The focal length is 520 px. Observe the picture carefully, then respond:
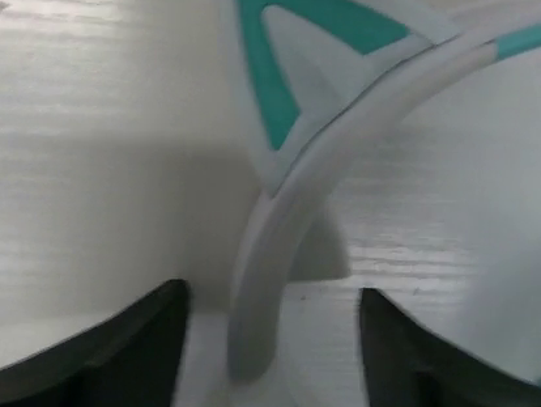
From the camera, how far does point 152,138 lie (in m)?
0.137

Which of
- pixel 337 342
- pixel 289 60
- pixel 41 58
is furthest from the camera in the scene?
pixel 337 342

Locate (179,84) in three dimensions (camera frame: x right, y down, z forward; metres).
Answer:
(-0.023, -0.030, 0.134)

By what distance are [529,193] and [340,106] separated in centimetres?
8.4

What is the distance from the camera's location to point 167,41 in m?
0.130

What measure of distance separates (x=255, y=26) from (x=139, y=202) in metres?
0.061

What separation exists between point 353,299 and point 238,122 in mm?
67

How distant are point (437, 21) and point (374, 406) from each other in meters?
0.087

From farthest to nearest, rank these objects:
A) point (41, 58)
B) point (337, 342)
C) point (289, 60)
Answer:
point (337, 342), point (41, 58), point (289, 60)

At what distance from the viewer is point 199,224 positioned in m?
0.147

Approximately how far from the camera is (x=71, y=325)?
151 mm

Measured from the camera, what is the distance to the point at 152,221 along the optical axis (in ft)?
0.474

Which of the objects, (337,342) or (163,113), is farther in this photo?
(337,342)

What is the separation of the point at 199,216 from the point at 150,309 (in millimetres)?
33

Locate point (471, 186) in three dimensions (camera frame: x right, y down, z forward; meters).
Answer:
(0.061, -0.005, 0.155)

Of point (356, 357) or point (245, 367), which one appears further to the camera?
point (356, 357)

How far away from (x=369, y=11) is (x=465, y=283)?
100 millimetres

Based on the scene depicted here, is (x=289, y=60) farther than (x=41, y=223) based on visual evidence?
No

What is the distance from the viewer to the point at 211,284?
0.503 ft

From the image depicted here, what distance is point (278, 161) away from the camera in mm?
115

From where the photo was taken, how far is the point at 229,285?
15.4 centimetres

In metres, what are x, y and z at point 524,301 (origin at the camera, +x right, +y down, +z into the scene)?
(0.088, 0.034, 0.173)

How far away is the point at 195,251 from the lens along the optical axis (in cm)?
14.9
